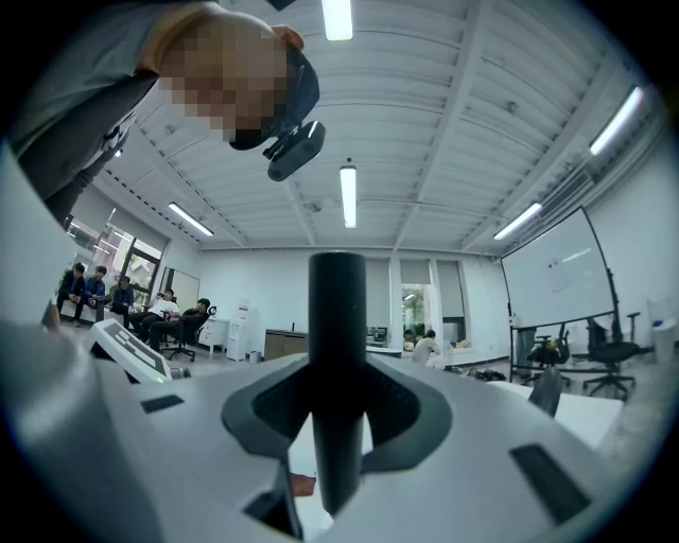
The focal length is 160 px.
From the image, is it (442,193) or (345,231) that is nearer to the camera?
(442,193)

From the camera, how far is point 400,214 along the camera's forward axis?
2646 millimetres

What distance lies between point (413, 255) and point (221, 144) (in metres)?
3.965

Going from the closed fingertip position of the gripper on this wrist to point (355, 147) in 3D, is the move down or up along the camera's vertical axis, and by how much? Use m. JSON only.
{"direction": "up", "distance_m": 1.490}

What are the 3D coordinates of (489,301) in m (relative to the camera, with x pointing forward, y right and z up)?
(2.937, 3.450, -0.683)

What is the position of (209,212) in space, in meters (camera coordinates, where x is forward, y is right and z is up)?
(2.430, -2.499, 1.134)

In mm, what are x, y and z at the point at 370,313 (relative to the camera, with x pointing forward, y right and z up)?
(3349, 621, -877)

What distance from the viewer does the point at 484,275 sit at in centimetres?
314.4

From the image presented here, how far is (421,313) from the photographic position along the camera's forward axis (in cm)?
325.9

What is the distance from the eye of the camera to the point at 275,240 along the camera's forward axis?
11.649ft

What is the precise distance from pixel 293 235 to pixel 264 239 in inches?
30.67

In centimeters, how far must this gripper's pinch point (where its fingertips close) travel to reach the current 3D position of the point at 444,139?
203.0

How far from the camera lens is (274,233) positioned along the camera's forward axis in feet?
11.078

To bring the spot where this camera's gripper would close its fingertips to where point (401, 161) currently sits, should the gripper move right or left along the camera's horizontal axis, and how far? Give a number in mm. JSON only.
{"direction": "right", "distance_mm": 747}

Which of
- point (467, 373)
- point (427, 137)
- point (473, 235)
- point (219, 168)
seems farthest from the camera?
point (473, 235)

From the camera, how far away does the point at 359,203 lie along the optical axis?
246.8cm

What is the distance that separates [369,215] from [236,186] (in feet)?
7.467

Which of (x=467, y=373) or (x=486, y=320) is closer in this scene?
(x=467, y=373)

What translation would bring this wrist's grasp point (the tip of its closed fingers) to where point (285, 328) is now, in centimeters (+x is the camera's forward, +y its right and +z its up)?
(303.1, -115.1, -110.6)

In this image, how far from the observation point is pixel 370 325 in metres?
3.292

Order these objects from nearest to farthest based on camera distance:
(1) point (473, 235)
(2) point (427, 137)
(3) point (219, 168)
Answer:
(2) point (427, 137) < (3) point (219, 168) < (1) point (473, 235)

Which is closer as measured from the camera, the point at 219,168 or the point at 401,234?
the point at 219,168

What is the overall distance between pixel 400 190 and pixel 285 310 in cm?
307.4

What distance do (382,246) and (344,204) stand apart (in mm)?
1592

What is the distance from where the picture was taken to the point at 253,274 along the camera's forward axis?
3517 millimetres

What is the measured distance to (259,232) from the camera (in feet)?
10.946

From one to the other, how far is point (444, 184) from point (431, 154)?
61.6 cm
